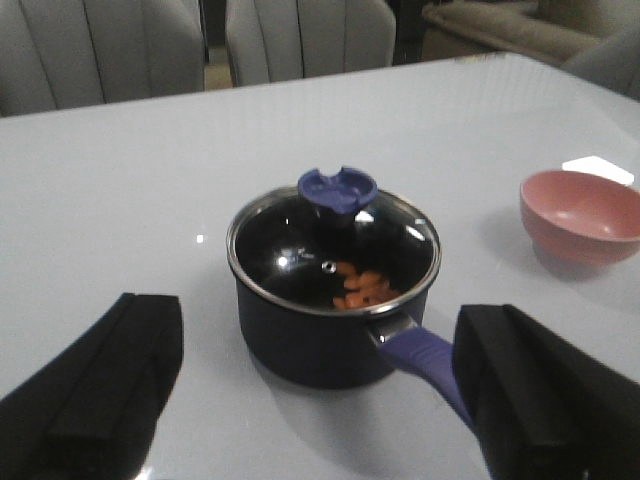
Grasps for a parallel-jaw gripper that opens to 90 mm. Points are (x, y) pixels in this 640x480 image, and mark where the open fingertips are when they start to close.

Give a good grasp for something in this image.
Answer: [[282, 225], [388, 230]]

